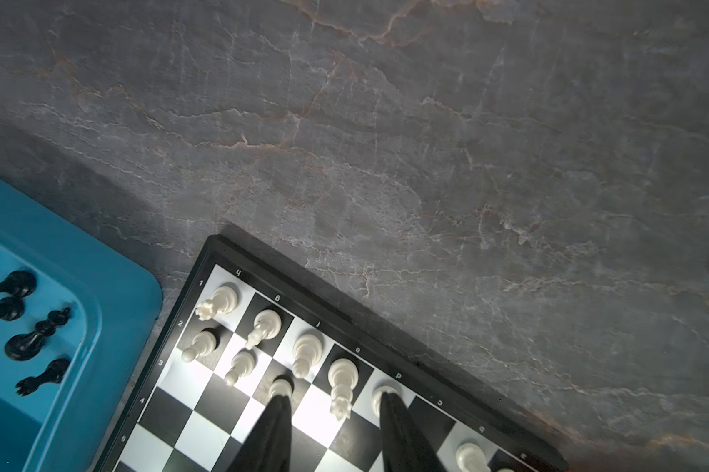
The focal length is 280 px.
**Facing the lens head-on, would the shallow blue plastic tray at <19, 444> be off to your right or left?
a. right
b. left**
a

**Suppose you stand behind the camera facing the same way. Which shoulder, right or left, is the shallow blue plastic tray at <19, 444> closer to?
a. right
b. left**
b

